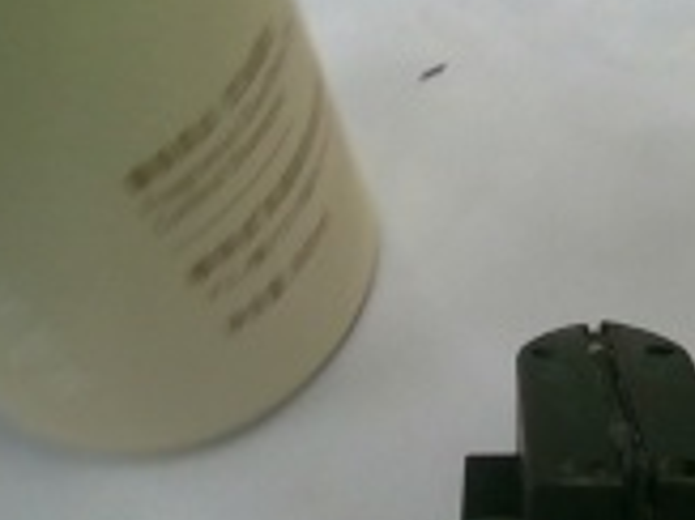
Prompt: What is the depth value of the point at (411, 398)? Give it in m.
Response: approx. 0.159 meters

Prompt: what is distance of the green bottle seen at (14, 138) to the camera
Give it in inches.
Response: approx. 4.2 inches

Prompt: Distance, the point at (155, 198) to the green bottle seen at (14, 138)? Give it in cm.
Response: approx. 1.9 centimeters

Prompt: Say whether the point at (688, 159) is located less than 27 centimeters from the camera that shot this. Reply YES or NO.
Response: YES

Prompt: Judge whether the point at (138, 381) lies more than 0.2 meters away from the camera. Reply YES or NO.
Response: NO

